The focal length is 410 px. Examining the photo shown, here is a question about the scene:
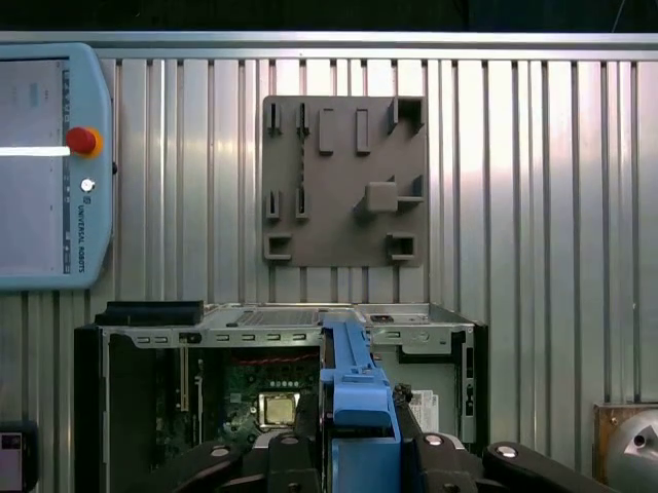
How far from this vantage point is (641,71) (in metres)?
0.53

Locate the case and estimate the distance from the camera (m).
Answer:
[134,339], 0.347 m

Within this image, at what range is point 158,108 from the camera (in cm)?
52.0

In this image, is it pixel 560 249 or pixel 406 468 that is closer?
pixel 406 468

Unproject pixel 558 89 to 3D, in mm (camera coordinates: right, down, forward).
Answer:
(304, -214, 531)

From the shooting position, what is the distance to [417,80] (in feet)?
1.73

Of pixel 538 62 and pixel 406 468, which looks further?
pixel 538 62

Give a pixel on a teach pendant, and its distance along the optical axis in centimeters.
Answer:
(51, 163), 48.2 centimeters

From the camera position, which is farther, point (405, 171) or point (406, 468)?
point (405, 171)

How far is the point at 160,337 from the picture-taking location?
34.8 centimetres

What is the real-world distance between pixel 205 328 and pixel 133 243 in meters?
0.23

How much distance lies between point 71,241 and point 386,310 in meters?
0.39

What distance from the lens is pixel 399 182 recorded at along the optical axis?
51.5 cm

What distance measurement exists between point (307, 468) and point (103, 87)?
524 millimetres

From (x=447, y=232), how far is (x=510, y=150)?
0.14 m

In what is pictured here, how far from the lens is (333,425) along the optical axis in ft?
0.43

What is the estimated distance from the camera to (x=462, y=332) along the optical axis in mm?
359

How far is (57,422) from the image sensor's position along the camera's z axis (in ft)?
1.70

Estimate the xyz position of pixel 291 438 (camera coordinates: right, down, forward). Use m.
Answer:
(-0.010, 0.052, 0.113)
